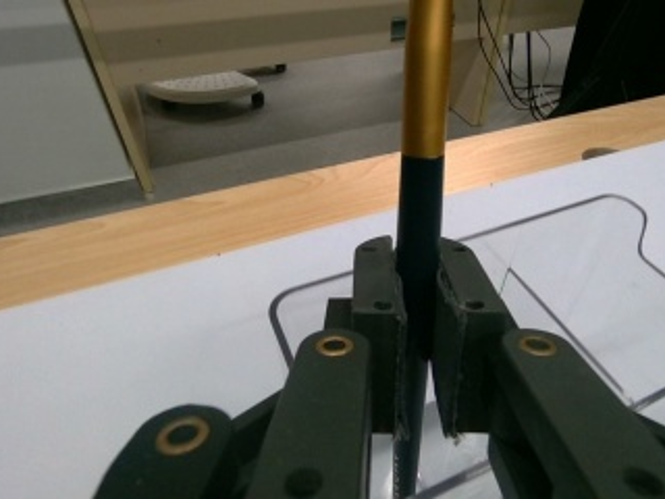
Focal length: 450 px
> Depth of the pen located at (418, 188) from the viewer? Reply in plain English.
8.7 cm.
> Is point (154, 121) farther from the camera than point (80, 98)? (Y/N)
Y.
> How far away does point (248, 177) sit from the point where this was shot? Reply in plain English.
140.5 cm or so.
